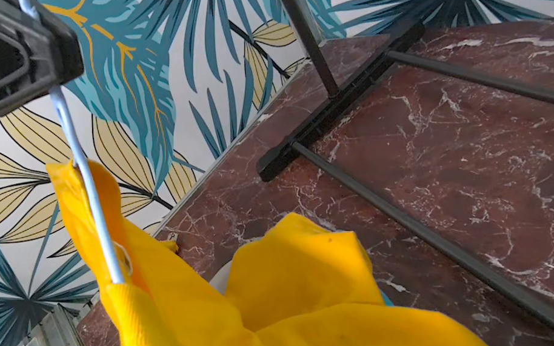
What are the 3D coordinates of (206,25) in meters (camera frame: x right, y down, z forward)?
(-0.140, -0.254, 0.801)

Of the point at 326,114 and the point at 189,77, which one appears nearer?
the point at 326,114

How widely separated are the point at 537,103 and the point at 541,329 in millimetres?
262

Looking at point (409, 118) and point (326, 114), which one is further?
point (326, 114)

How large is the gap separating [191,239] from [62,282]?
0.281 meters

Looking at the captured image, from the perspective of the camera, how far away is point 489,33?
658 mm

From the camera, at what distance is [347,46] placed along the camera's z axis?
0.828m

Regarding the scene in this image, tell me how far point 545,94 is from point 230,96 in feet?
1.731

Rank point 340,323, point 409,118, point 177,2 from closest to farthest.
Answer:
point 340,323 < point 409,118 < point 177,2

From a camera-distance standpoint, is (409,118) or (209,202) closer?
(409,118)

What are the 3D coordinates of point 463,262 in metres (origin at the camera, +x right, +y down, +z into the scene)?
(0.167, 0.080, 0.408)

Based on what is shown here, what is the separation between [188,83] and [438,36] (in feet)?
1.374

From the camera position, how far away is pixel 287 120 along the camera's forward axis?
2.477 ft

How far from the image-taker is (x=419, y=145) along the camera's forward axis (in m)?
0.563

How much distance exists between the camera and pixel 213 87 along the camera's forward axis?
834 millimetres

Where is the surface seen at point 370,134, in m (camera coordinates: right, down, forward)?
(0.123, -0.046, 0.623)

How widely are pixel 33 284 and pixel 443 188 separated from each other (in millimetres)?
663

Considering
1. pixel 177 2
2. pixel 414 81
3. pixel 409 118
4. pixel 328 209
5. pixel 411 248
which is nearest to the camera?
pixel 411 248

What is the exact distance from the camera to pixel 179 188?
0.823m

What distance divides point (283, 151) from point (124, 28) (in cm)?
33.8

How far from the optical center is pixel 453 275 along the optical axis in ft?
1.371

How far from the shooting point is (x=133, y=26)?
0.709 meters

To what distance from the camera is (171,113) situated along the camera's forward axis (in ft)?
2.572
